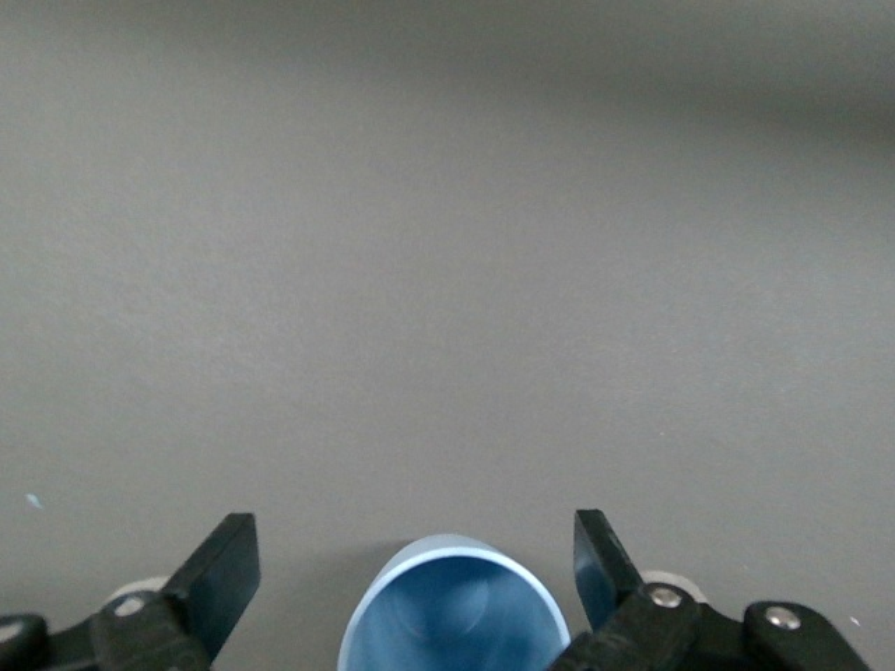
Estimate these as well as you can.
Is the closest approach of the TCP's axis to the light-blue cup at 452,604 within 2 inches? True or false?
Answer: False
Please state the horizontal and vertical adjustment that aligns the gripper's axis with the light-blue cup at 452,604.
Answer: Right: 0.4 inches, down: 3.3 inches
